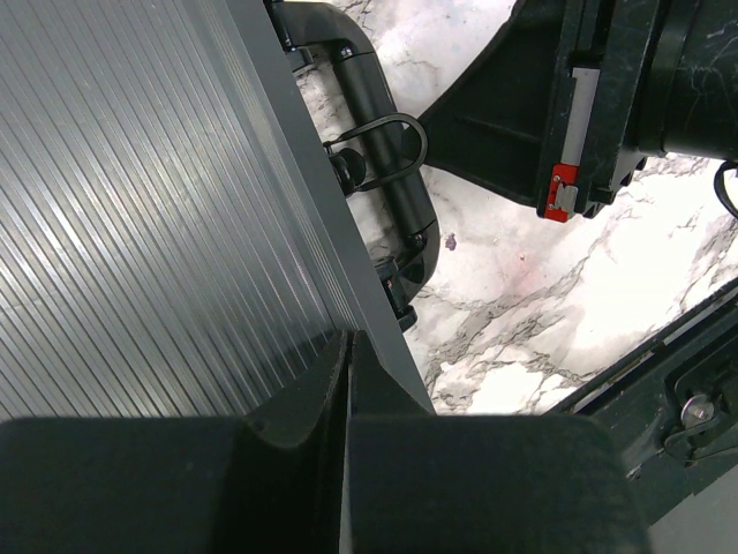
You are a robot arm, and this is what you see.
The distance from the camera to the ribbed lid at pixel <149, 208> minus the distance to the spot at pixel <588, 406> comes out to -19.2 centimeters.
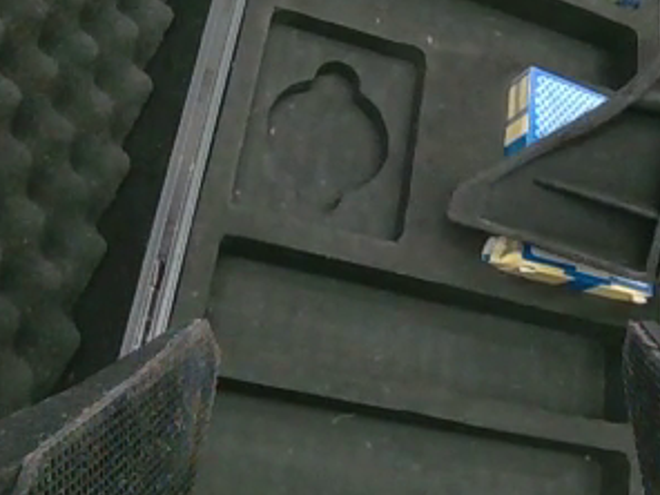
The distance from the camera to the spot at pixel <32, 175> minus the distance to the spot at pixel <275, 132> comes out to -6.6 centimeters.
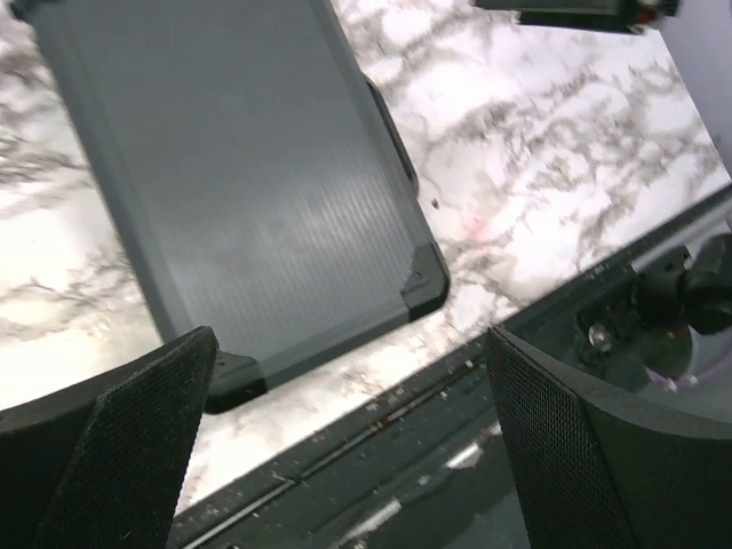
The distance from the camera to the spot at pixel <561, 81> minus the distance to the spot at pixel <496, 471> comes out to 10.9 centimeters.
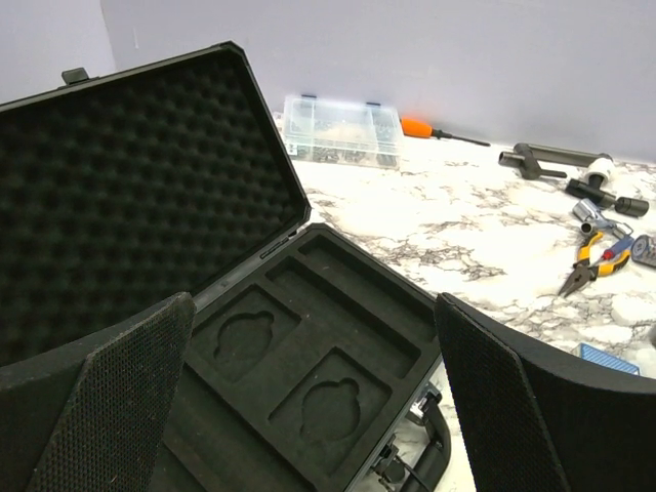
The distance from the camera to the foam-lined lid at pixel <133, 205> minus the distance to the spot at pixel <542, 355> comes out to 27.5 centimeters.
